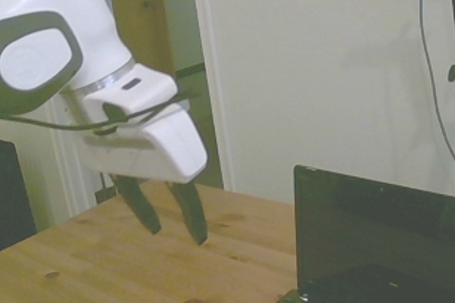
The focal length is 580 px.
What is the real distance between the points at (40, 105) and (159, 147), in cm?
12.5
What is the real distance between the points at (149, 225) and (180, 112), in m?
0.201
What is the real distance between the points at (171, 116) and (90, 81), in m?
0.090
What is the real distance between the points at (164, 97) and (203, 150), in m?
0.070
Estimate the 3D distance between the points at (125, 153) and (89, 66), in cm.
11.5
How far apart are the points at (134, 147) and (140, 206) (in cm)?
11.8
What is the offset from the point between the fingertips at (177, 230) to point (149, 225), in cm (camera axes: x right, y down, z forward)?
-3.7, -0.2, 1.9
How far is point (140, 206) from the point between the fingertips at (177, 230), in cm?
5.5
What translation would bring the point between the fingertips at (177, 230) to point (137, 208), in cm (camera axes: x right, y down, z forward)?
-5.0, -2.5, 1.1
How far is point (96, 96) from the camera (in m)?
0.591
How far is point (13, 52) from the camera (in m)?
0.509
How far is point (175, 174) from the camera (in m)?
0.607
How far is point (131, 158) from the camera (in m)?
0.646
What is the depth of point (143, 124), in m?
0.579
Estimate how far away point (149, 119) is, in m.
0.580
